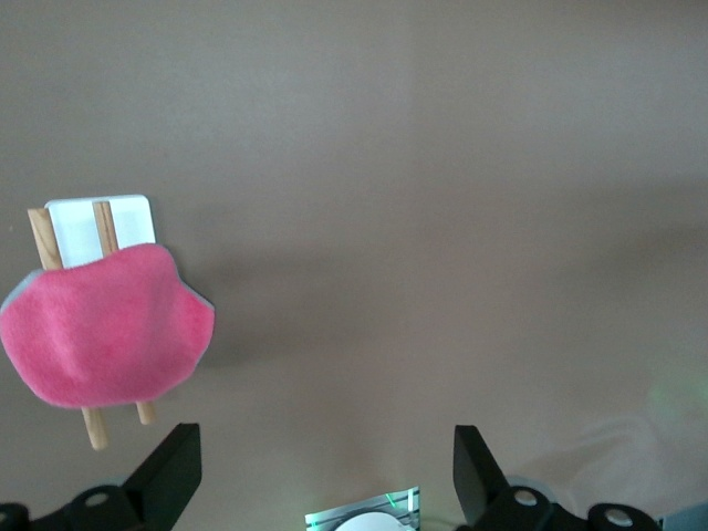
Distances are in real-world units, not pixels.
distance the point at x=294, y=385 and the point at x=591, y=455
Use a full sentence.
As the crow flies, the point at x=294, y=385 to the point at x=591, y=455 is 62.9 cm.
Is the point at x=591, y=455 farther from the camera than the point at x=346, y=447?
yes
How far is the point at x=346, y=447 from the point at x=684, y=51? Use a full sentence.
Going straight from the point at x=346, y=447 to the point at x=684, y=51 covers 83.1 cm.
Tell me the distance from the camera to the point at x=544, y=467. Tell me briefly.
The depth of the point at x=544, y=467 is 80.7 cm.
What's the 3D distance the point at x=544, y=467 to the point at x=653, y=102? Use a full sentence.
The point at x=653, y=102 lies at a distance from the point at x=544, y=467 of about 67.0 cm.
I'd like the distance from the camera to the point at x=653, y=102. Use a full sentence.
The estimated depth of the point at x=653, y=102 from the camera is 69.3 cm.
Can you tell how far the point at x=684, y=51 is from the camera? Tell me briefly.
The point at x=684, y=51 sits 68.7 cm from the camera.
